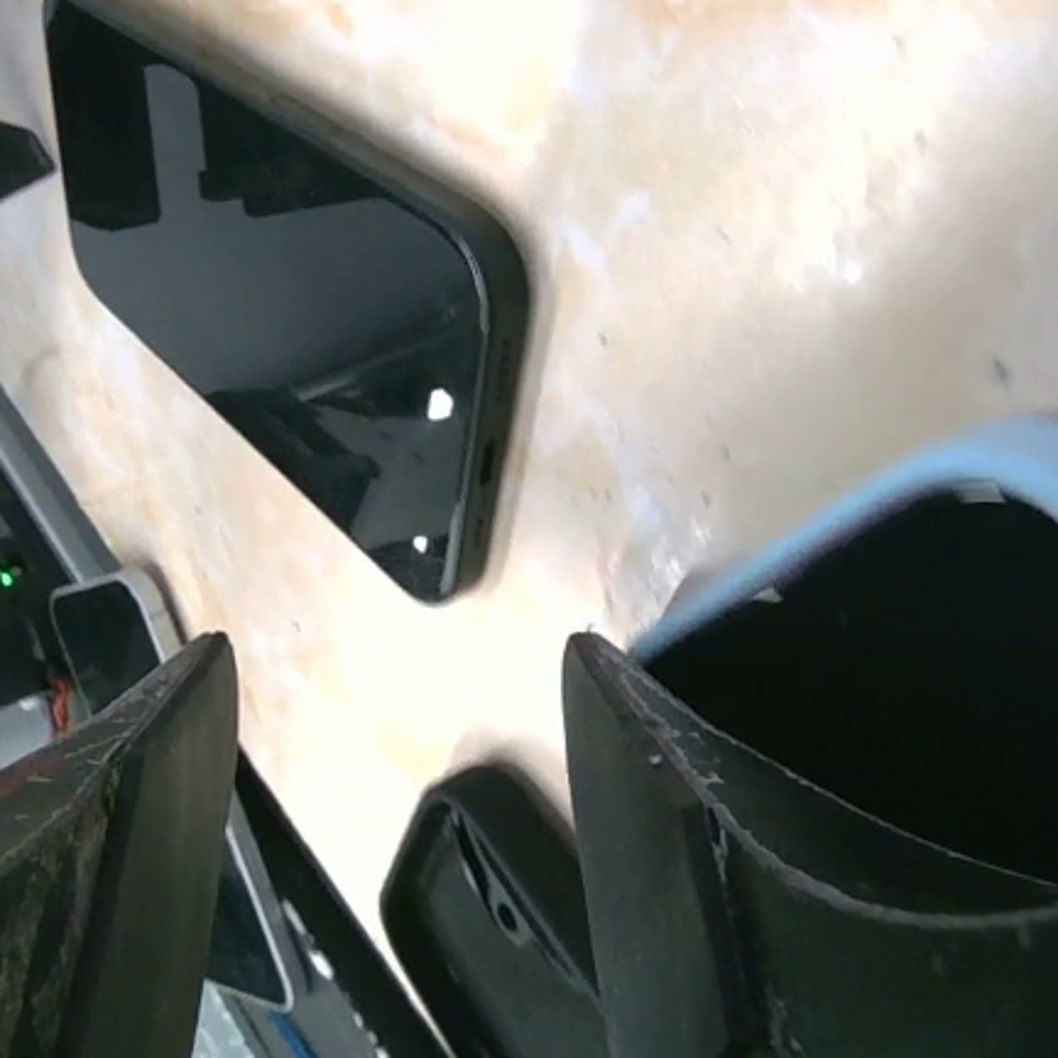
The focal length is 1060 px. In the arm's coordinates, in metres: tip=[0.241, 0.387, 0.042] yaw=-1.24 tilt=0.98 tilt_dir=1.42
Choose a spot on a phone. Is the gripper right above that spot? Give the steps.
Phone: pixel (297, 265)
Where the gripper would land: (552, 588)
Gap right in the image ~ -0.056 m
Gap up in the image ~ 0.040 m
Image right, in the arm's axes = (cos(yaw), sin(yaw)) = (cos(-1.24), sin(-1.24)) = (0.325, -0.946)
Image up, in the arm's axes = (-sin(yaw), cos(yaw)) = (0.946, 0.325)
Move = gap right * image right + gap up * image up = -0.056 * (0.325, -0.946) + 0.040 * (0.946, 0.325) = (0.020, 0.066) m
Target = tip + move = (0.241, 0.387) + (0.020, 0.066) = (0.261, 0.453) m
Length of the move = sqrt(0.020**2 + 0.066**2) = 0.069 m
Lined up (within 0.02 m)? 0.069 >= 0.02, so no
